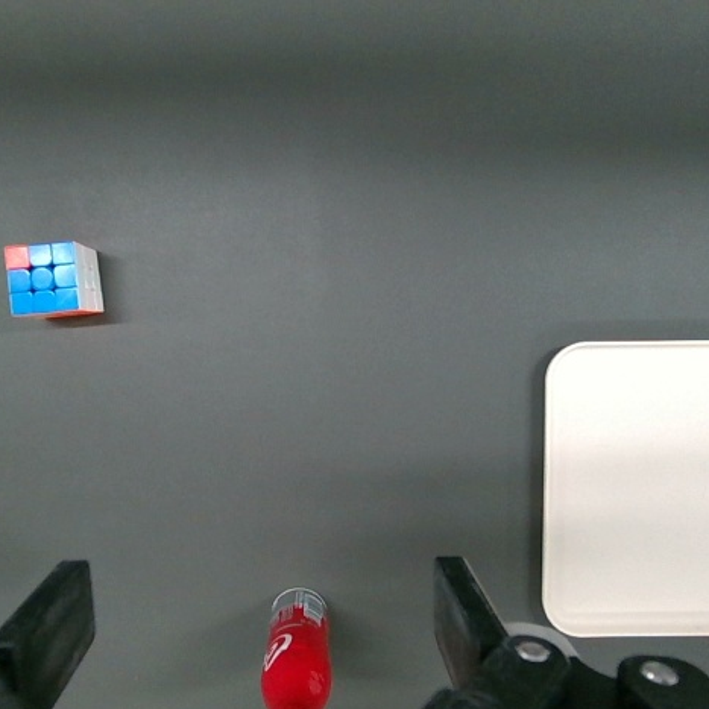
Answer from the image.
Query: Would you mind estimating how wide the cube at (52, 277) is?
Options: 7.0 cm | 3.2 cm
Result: 7.0 cm
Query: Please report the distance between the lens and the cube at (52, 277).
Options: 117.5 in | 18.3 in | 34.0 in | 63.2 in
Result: 18.3 in
